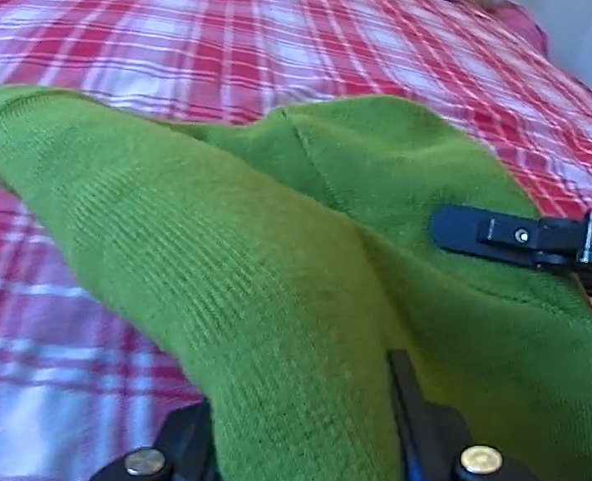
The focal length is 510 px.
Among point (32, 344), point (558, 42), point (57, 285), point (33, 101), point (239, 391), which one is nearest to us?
point (239, 391)

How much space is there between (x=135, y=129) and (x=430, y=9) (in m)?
1.151

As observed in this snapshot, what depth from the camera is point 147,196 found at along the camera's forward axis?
0.413ft

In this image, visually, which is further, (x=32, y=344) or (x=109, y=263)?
(x=32, y=344)

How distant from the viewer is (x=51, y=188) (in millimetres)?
139

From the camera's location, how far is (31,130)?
157mm

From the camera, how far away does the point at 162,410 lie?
0.199 meters

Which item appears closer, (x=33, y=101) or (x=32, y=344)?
(x=33, y=101)

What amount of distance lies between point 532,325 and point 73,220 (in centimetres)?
14.7

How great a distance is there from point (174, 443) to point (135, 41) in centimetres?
48.3

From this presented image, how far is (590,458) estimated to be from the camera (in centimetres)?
13.7

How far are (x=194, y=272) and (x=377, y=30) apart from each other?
0.748 meters

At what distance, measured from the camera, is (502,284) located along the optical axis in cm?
17.5

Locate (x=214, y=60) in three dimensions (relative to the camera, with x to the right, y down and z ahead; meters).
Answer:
(-0.083, -0.182, 0.490)

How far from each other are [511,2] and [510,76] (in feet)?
4.235

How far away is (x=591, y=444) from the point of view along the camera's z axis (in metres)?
0.140

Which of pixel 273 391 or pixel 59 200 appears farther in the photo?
pixel 59 200

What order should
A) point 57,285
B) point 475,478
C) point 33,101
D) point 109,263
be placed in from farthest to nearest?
point 57,285 > point 33,101 > point 109,263 > point 475,478

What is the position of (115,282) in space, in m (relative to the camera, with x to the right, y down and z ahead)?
(-0.044, 0.010, 0.119)

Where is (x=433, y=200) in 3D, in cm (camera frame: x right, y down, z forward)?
(5.6, -1.6, 20.3)

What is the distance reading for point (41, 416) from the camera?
17.9 centimetres

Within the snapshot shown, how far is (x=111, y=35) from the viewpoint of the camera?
0.479 metres

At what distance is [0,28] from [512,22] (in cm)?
171.0
